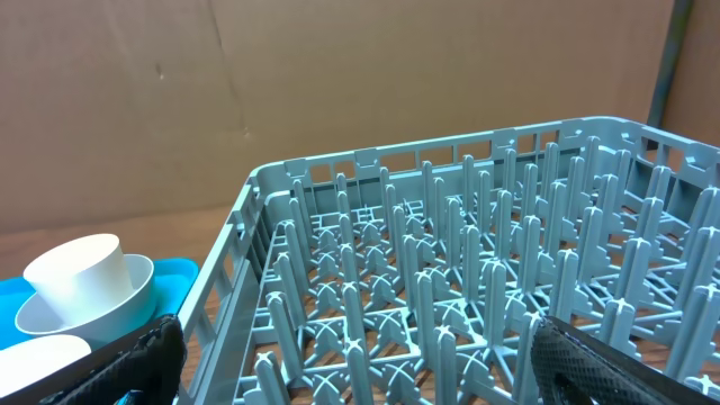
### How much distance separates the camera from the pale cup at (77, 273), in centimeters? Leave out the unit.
32.7

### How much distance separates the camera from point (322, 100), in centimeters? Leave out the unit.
56.9

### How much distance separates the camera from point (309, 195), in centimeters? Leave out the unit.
50.7

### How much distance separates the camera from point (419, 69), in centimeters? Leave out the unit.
55.1

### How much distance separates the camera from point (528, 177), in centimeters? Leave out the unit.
43.6

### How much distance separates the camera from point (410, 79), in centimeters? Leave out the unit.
55.7

